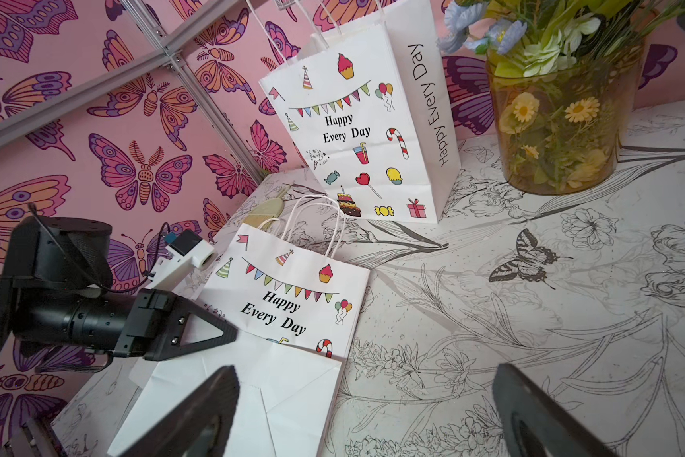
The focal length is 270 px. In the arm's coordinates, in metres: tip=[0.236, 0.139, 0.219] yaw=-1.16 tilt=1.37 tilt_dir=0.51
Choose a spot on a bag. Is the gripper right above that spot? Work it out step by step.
Bag: at (284, 291)
Going straight down, the gripper lands: below the picture
Offset right in the picture ≈ -0.187 m
Offset up in the picture ≈ 0.196 m
Picture right, in the arm's axes = (cos(yaw), sin(yaw)) = (cos(-1.16), sin(-1.16)) = (0.399, -0.917)
Picture up, in the arm's axes = (-sin(yaw), cos(yaw)) = (0.917, 0.399)
Move = offset right × picture right + offset up × picture up = -0.187 × (0.399, -0.917) + 0.196 × (0.917, 0.399) = (0.105, 0.250) m
New position = tip + move = (0.236, 0.139) + (0.105, 0.250) = (0.341, 0.389) m
Length of the move = √(0.105² + 0.250²) = 0.271 m
Lined up (within 0.02 m)? 0.271 ≥ 0.02, so no
